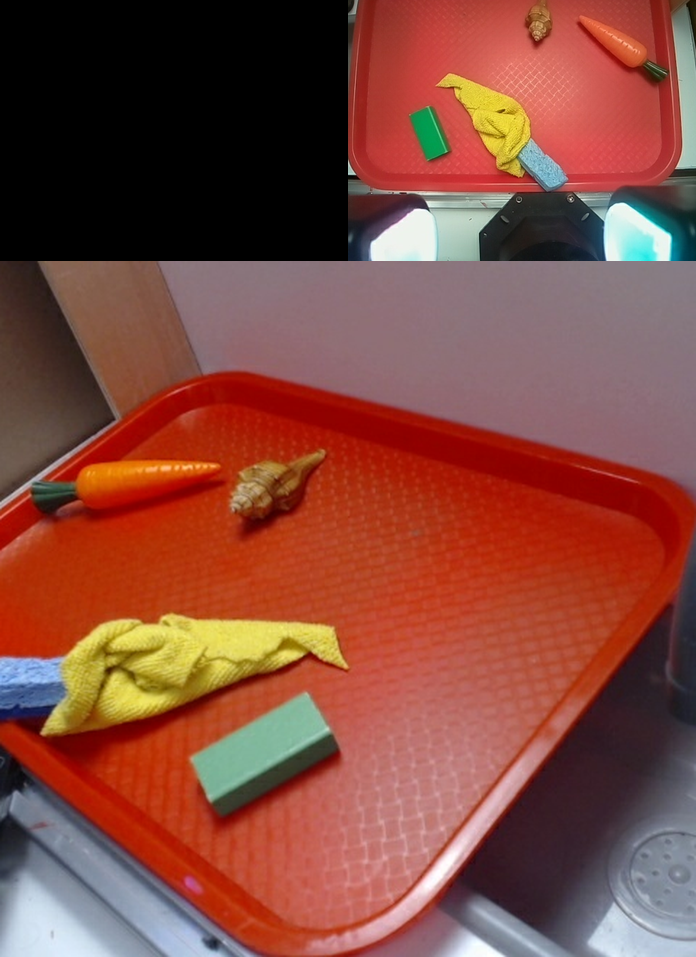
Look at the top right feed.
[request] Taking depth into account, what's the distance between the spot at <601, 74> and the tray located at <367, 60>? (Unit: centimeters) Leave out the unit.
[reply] 30.3
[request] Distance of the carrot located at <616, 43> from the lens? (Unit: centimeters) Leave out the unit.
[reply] 27.0
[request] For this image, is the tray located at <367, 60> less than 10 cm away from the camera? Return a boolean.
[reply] false
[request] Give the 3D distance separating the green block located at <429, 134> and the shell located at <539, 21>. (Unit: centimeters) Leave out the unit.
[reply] 18.8
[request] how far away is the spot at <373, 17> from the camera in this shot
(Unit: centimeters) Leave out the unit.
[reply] 28.4
